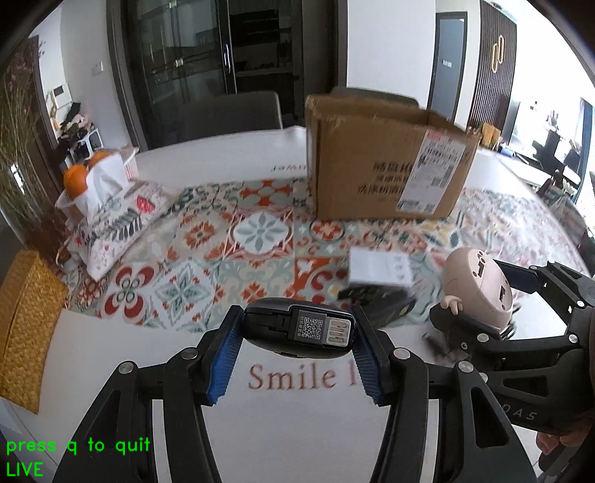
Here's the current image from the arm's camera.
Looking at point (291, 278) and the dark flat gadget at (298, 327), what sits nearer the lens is the dark flat gadget at (298, 327).
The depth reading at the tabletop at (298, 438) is 151mm.
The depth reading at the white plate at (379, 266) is 251mm.
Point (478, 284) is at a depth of 107mm.
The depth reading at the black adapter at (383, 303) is 210mm.
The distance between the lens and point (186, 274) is 272mm.
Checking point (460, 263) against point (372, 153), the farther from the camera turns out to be point (372, 153).
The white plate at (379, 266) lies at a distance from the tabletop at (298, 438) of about 202mm.
